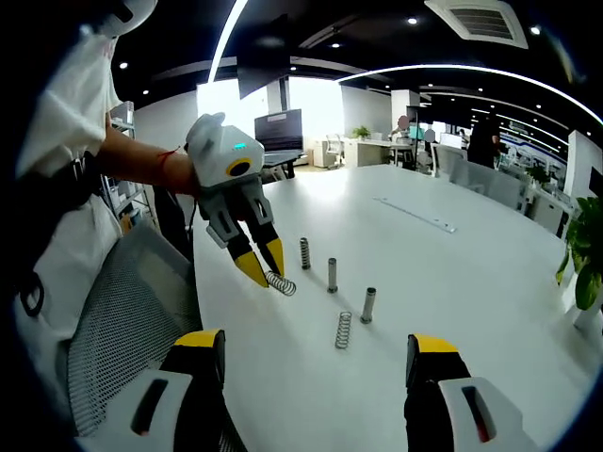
what's the gap in depth from the spot at (305, 280) to the spot at (314, 139)
Answer in centimetres.
Answer: about 410 cm
what's the gap in depth from the spot at (466, 162) to the spot at (165, 121)
Answer in centimetres.
Answer: about 184 cm
what's the gap in depth from the spot at (203, 88) to the spot at (317, 104)
Answer in centimetres.
Answer: about 133 cm
What's the distance to the spot at (208, 151) from the camera position, in centimetres?
Answer: about 16 cm
How far is the spot at (203, 88) from the spot at (466, 162), in centimetres?
Answer: about 446 cm
